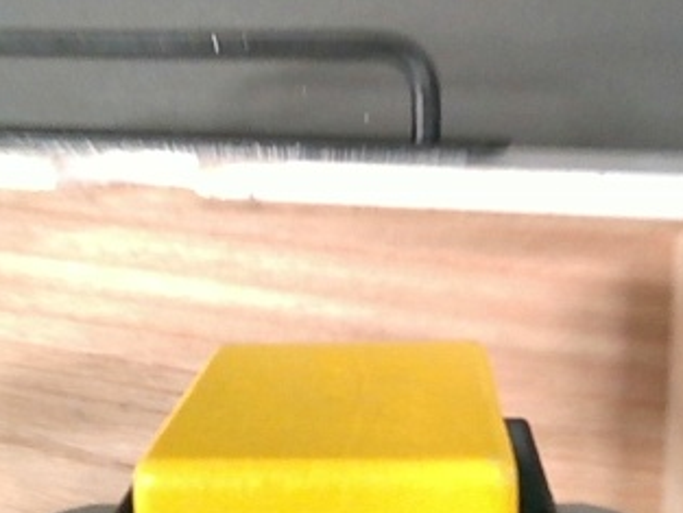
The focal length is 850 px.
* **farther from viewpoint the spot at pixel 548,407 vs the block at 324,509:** spot at pixel 548,407
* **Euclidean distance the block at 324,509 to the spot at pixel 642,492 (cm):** 19.5
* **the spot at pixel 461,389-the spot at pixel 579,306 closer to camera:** spot at pixel 461,389
